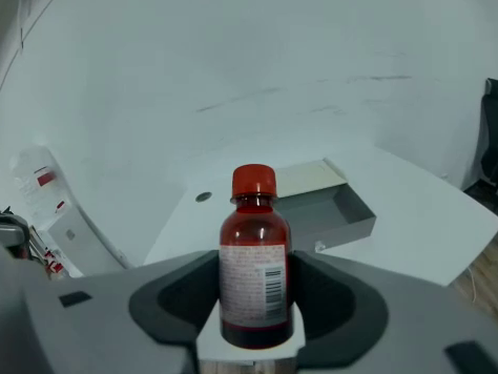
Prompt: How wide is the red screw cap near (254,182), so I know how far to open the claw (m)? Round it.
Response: 0.02 m

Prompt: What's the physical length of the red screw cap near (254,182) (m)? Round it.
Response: 0.03 m

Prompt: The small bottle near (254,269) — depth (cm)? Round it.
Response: 7 cm

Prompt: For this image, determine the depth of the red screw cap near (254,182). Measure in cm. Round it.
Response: 9 cm

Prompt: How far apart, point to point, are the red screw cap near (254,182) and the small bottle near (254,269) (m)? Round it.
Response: 0.05 m

